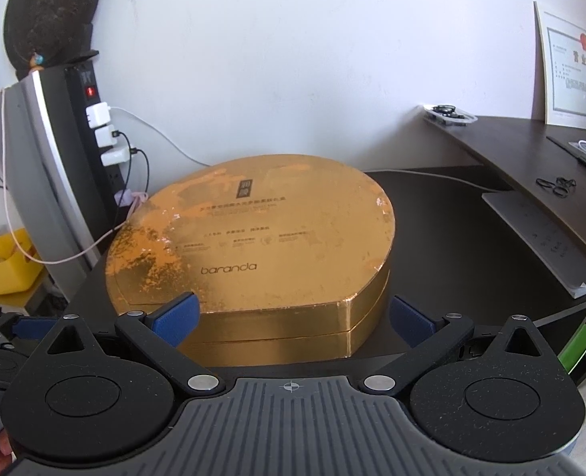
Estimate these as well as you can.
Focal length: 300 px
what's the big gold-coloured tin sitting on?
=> the gold-coloured tin is sitting on a black tabletop.
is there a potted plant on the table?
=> no, there isn't
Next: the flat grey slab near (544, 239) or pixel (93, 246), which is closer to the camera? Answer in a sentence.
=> Out of the flat grey slab near (544, 239) and pixel (93, 246), closest to the camera is the flat grey slab near (544, 239).
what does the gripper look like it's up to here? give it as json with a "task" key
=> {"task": "reaching toward a large tin box on a table"}
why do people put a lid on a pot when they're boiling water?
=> a lid keeps the heat in so the water boils faster.
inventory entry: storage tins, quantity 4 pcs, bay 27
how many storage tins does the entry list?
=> 4 pcs
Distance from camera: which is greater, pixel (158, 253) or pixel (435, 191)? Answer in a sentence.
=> Between pixel (435, 191) and pixel (158, 253), the one that lies farther from the camera is pixel (435, 191).
